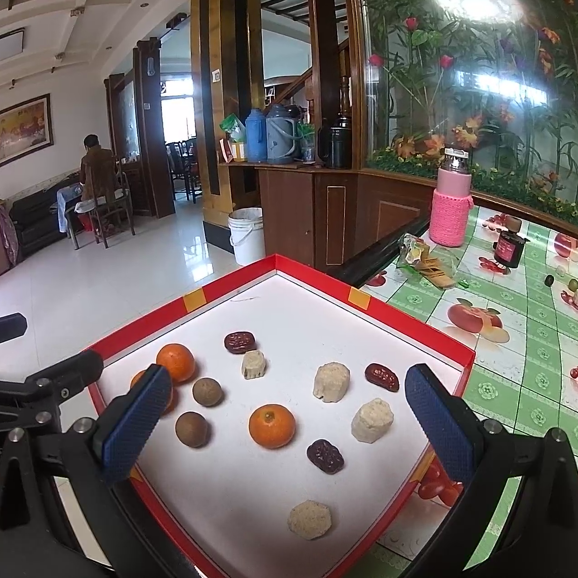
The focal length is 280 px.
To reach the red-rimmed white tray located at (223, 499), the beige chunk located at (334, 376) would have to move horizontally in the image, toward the left.
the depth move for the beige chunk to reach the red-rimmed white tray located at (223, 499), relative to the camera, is closer
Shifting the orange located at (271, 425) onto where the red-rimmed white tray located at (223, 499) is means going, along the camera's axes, 1 inch to the left, 2 inches down and 1 inch back.
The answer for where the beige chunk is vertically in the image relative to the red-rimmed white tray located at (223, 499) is up.
